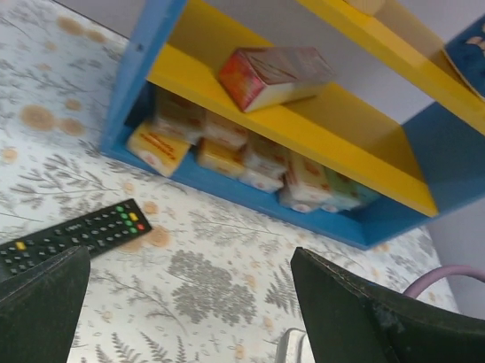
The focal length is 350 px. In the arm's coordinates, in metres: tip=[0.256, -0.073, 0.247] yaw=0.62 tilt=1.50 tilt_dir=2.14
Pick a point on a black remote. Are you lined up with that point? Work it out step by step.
Black remote: pixel (101, 229)
Where the gripper would land if lowered straight down: (60, 358)
Error right in the picture ≈ 0.010 m
Error up in the picture ≈ 0.127 m
Picture right, in the arm's axes = (cos(yaw), sin(yaw)) = (cos(0.62), sin(0.62)) = (0.814, 0.581)
Picture up, in the arm's axes = (-sin(yaw), cos(yaw)) = (-0.581, 0.814)
Move = error right · picture right + error up · picture up = 0.010 · (0.814, 0.581) + 0.127 · (-0.581, 0.814) = (-0.066, 0.109) m
Goal = tip + move = (0.256, -0.073) + (-0.066, 0.109) = (0.190, 0.036) m
Length of the move = √((-0.066)² + 0.109²) = 0.127 m
Lined up (within 0.02 m)? 0.127 ≥ 0.02, so no
